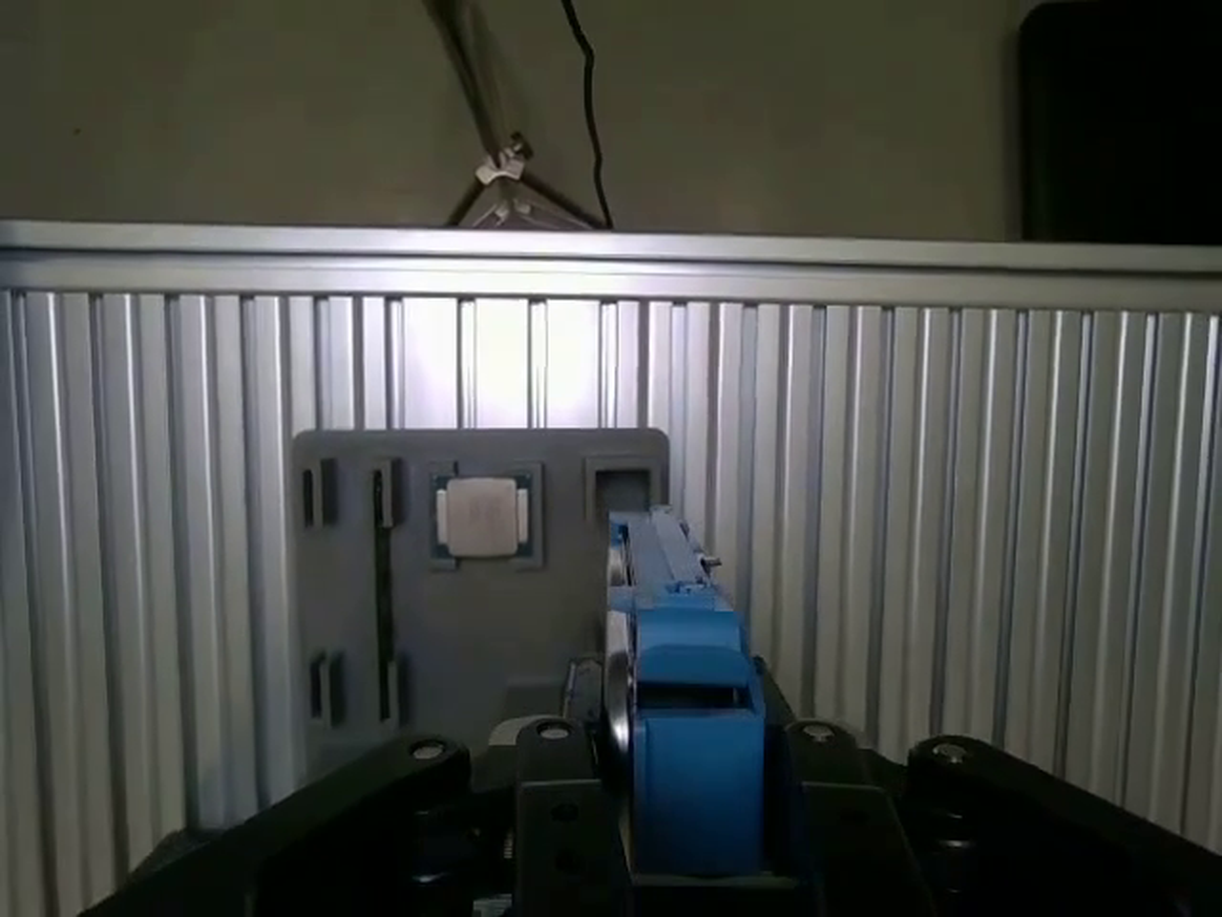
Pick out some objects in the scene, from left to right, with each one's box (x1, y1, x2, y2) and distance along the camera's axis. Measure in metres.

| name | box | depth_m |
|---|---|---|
| gray plastic tray | [292, 430, 668, 776] | 0.421 |
| silver square chip | [435, 478, 529, 558] | 0.405 |
| black monitor | [1020, 0, 1222, 245] | 1.116 |

